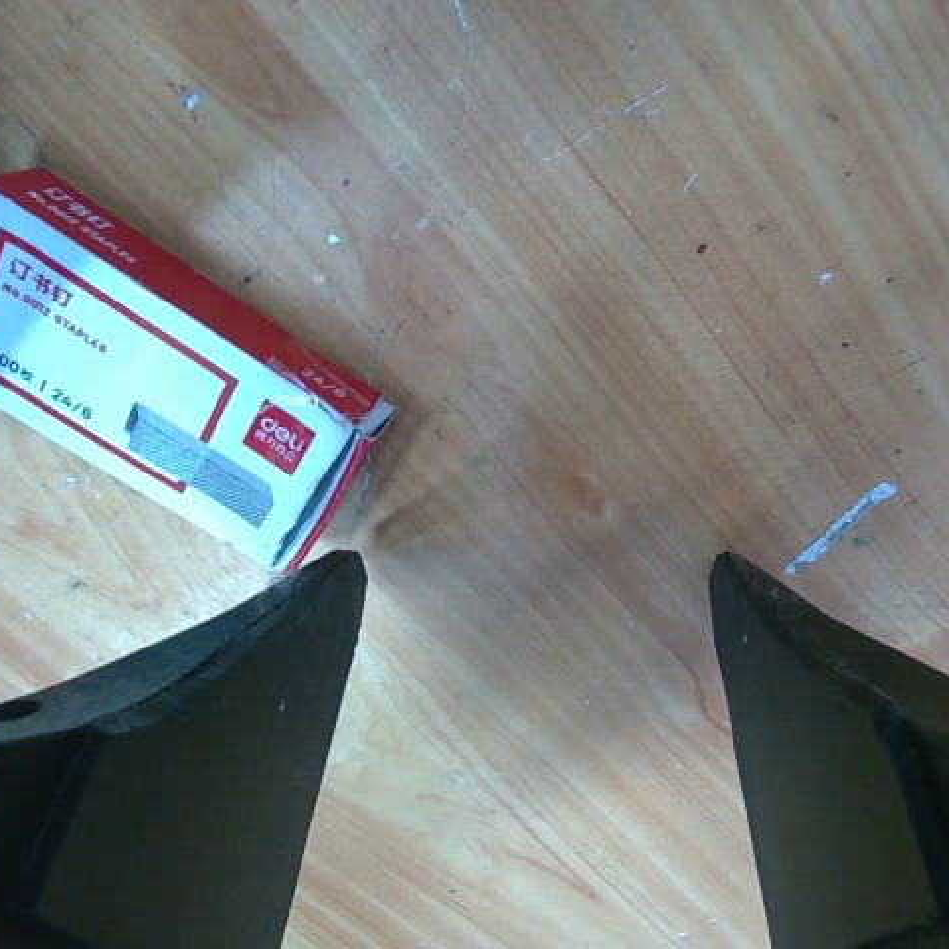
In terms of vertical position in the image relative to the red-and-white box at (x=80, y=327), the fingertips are further down.
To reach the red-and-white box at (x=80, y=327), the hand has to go left.
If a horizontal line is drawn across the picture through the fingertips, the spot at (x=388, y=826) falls below it.
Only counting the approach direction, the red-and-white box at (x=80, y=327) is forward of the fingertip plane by 1.7 cm.
